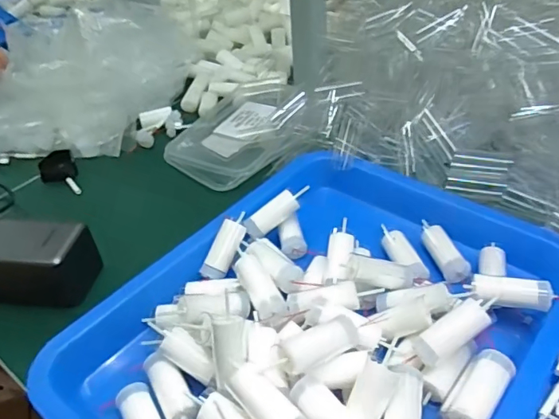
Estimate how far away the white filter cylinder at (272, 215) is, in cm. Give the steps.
Edges: (247, 233), (309, 185)
Actual size ≈ 6.6 cm
Apparent size = √((309 − 247)² + (233 − 185)²) = 78 px
Focal length ≈ 500 px
Distance = focal length × actual size ÷ apparent size = 500 × 6.6 ÷ 78 = 42.3 cm
